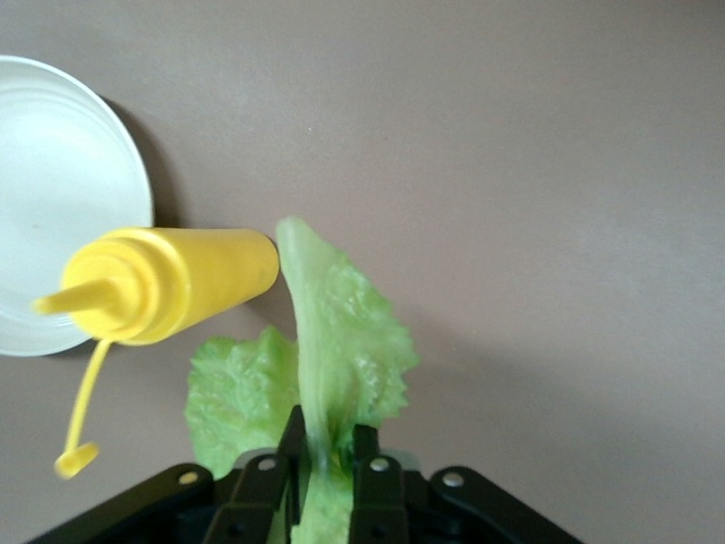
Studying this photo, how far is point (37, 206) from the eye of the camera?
307 mm

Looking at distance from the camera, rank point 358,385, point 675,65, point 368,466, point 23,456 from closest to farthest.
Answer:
point 368,466 → point 358,385 → point 675,65 → point 23,456

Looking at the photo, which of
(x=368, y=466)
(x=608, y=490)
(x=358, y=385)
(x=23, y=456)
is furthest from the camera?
(x=23, y=456)

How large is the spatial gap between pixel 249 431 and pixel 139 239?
0.081m

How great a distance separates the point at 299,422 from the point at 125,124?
0.856 feet

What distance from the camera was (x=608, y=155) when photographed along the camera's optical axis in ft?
0.907

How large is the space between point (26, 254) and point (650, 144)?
0.431 m

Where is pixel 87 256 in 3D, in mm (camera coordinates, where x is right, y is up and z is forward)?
(-97, 6, 151)

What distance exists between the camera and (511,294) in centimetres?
29.1

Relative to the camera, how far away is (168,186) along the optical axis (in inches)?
11.89

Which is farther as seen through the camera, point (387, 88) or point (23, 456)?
point (23, 456)

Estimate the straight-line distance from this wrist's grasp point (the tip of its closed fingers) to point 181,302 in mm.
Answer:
77

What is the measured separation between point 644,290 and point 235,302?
256 mm

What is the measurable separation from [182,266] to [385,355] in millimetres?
84

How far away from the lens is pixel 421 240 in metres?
0.292

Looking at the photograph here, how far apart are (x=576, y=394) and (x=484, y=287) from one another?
0.316ft

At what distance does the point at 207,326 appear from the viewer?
311mm

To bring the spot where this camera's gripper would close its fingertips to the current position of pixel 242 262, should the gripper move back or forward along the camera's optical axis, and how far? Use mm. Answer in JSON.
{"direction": "forward", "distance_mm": 66}

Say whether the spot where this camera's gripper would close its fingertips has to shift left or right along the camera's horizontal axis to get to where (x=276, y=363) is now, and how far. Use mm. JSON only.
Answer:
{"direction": "left", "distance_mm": 24}

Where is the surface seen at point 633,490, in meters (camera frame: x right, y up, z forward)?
(0.184, -0.148, 0.297)

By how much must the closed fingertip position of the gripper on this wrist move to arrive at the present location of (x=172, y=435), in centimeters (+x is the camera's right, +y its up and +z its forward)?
(-13.2, -6.0, 15.8)

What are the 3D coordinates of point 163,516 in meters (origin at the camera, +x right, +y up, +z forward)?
(-0.046, -0.055, 0.099)

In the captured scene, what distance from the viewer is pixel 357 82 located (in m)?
0.285

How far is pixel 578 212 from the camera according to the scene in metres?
0.282

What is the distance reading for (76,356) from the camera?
32.3 cm

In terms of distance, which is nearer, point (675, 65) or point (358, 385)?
point (358, 385)

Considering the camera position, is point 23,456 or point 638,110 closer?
point 638,110
